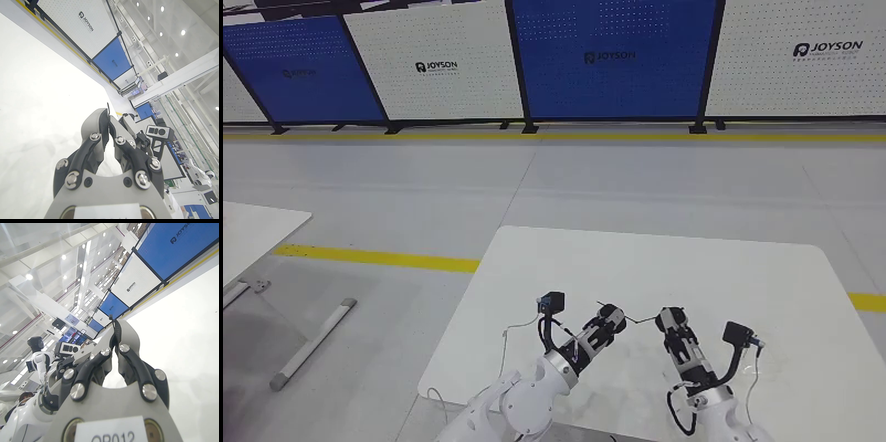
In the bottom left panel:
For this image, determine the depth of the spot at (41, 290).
The camera is 531.3 centimetres from the spot at (41, 290).
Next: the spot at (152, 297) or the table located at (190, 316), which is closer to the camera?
It looks like the table located at (190, 316) is nearer.
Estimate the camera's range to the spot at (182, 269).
About 170.2 centimetres.
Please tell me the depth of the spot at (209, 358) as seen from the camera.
About 15.6 centimetres.
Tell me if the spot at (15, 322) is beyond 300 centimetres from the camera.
Yes
